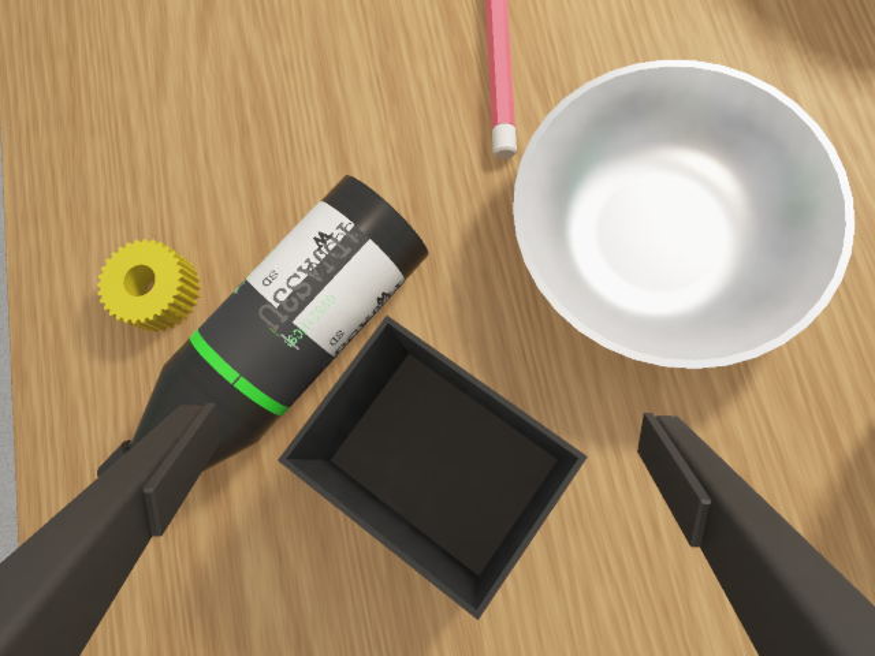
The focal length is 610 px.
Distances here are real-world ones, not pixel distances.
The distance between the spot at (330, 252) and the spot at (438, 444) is 0.09m.
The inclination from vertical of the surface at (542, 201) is 40°.
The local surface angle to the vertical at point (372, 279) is 36°.
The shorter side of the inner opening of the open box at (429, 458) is 0.06m.
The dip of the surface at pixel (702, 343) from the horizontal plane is 51°.
